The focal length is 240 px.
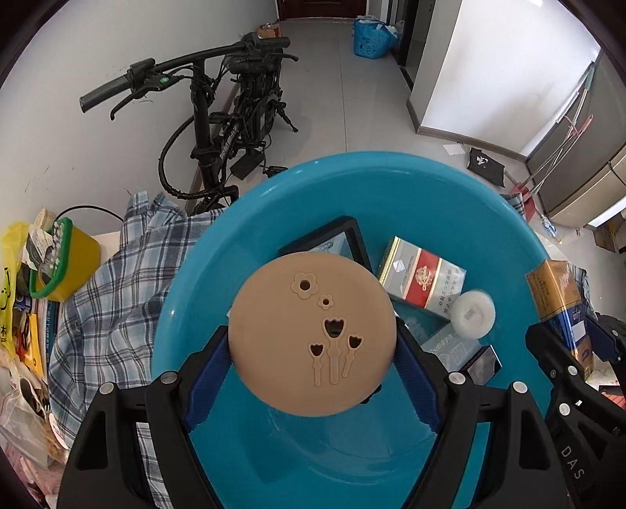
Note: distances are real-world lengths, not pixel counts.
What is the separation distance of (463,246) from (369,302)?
163 millimetres

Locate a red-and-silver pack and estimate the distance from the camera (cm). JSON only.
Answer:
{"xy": [423, 278], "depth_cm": 21.3}

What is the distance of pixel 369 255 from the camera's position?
229 millimetres

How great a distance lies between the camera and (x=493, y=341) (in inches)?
7.86

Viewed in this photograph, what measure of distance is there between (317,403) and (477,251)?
0.685ft

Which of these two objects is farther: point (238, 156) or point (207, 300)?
point (238, 156)

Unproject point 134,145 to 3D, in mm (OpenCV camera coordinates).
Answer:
(-668, -446, 630)

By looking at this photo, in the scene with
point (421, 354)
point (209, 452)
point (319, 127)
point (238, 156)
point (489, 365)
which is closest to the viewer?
point (421, 354)

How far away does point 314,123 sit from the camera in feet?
4.20

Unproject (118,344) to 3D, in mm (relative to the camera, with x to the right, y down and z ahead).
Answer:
(-240, 99, 213)

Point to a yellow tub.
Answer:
(74, 259)

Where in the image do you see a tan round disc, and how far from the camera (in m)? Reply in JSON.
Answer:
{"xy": [309, 333], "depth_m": 0.102}

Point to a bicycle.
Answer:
(219,129)

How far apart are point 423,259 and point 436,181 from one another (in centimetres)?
7.7

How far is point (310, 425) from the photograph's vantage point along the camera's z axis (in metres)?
0.19

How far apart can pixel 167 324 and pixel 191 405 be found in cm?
8.9

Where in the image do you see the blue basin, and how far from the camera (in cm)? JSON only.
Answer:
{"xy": [391, 165], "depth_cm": 18.3}

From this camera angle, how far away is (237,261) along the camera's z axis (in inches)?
6.72

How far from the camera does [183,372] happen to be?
0.07m

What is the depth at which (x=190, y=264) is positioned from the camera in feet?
0.48

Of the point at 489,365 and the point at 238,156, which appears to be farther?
the point at 238,156

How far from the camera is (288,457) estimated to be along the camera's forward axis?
0.16 metres
